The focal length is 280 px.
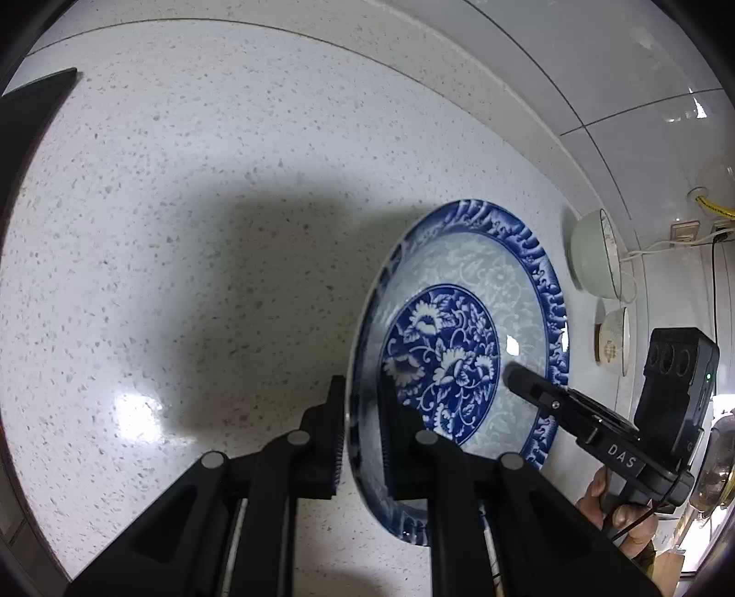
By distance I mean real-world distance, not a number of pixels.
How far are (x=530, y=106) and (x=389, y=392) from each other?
0.301 m

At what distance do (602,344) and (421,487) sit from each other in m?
0.495

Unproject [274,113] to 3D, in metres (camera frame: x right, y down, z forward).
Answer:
(-0.050, -0.110, 0.124)

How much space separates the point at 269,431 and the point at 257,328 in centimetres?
4.8

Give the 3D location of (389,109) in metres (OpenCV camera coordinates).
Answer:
(0.018, -0.143, 0.164)

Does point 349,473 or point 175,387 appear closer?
point 175,387

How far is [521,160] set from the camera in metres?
0.258

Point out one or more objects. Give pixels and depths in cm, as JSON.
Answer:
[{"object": "blue-and-white plate", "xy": [464, 331], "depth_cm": 16.7}, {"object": "speckled white bench", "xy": [193, 193], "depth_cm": 10.4}]

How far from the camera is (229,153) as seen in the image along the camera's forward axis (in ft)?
0.367

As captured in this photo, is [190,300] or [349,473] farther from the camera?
[349,473]

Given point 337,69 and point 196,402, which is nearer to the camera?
point 196,402

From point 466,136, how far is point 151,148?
0.786 ft

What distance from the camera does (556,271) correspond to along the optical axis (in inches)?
10.58

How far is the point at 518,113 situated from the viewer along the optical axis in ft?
0.658

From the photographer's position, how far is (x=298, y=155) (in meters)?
0.131

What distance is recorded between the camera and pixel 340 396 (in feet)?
0.329

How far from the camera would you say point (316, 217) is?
13.5 cm

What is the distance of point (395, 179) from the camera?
16.1 cm
